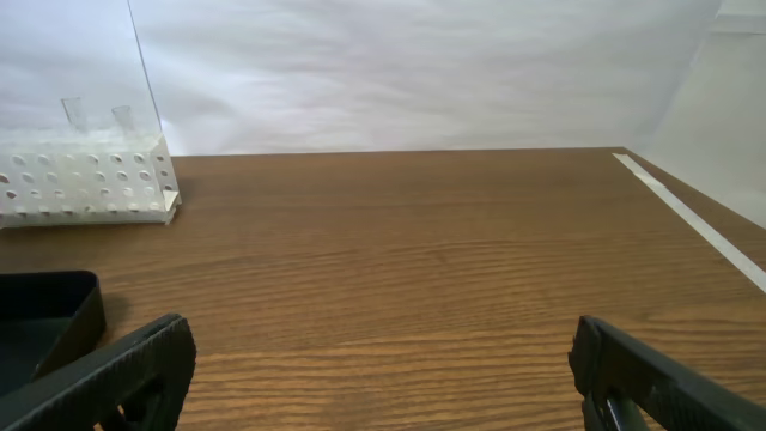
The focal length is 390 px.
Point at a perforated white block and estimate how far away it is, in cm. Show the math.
Pixel: (93, 178)
Opposite edges: (88, 136), (90, 223)
Apparent size = sqrt((90 - 88)^2 + (223 - 136)^2) = 87 px
Real size ≈ 9.4 cm
Depth = focal length * real size / apparent size = 390 * 9.4 / 87 = 42.1 cm
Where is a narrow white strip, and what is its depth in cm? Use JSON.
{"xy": [740, 261], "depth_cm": 42.4}
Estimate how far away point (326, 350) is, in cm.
30.2
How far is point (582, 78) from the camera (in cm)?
62.1
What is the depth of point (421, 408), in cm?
26.5
